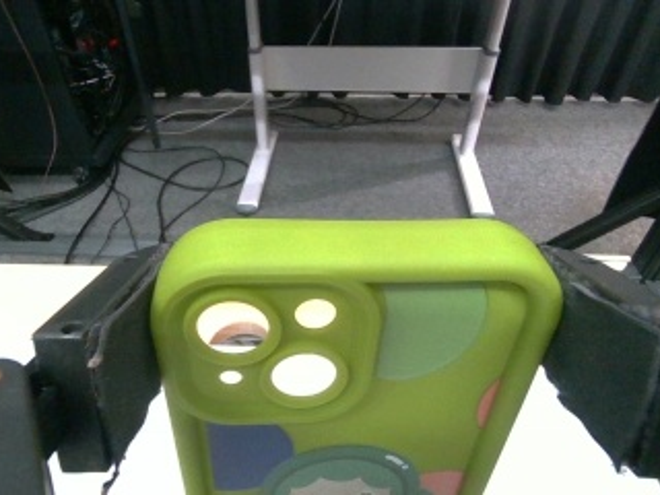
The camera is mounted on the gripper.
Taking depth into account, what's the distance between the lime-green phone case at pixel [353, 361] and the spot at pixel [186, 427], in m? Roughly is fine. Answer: 0.04 m.
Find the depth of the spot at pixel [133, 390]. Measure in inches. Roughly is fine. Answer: 3 in.
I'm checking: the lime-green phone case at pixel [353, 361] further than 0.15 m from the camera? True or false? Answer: False.
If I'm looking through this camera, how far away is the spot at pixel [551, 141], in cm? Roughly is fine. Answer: 184 cm.
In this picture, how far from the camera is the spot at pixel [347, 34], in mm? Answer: 1809 mm.
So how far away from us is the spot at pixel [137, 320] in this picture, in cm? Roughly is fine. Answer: 7 cm.
